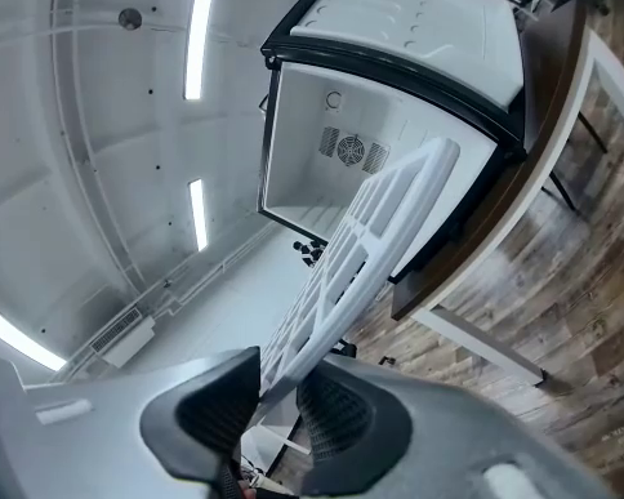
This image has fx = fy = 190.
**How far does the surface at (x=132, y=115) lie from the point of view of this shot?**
About 4.7 ft.

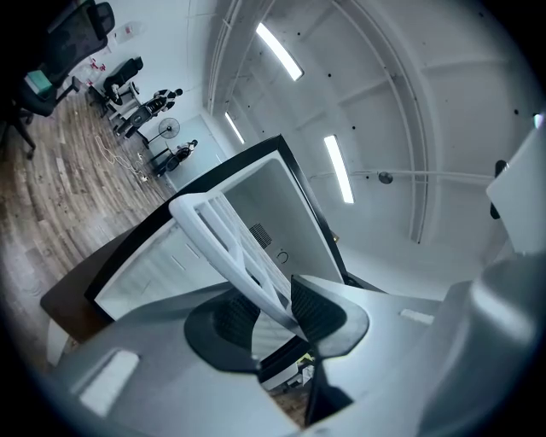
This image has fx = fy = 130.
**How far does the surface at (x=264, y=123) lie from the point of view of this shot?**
About 11.8 ft.

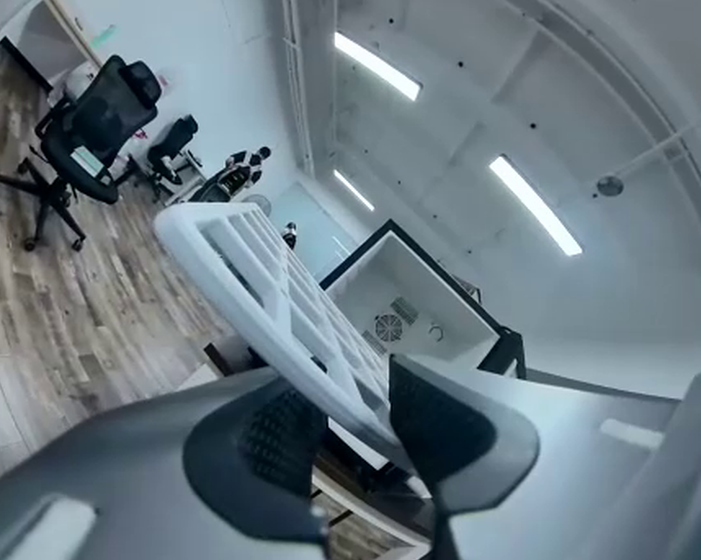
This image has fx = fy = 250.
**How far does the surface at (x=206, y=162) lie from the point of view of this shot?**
About 11.0 ft.

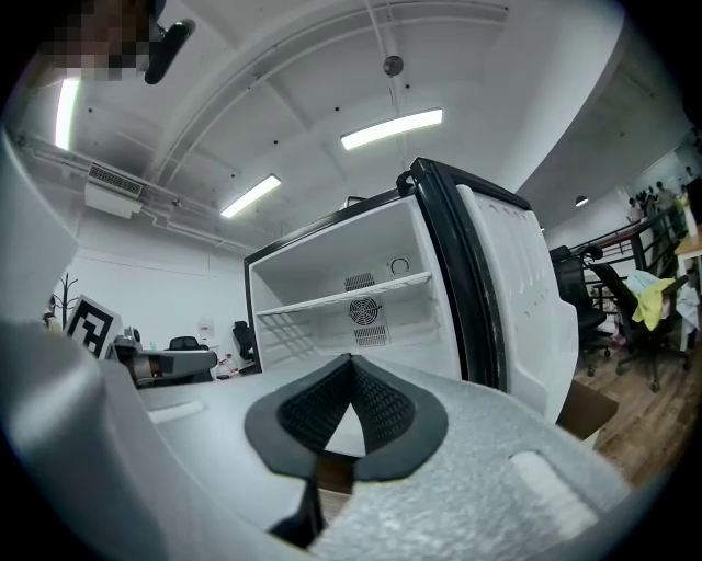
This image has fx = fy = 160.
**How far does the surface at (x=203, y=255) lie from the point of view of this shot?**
About 8.8 ft.

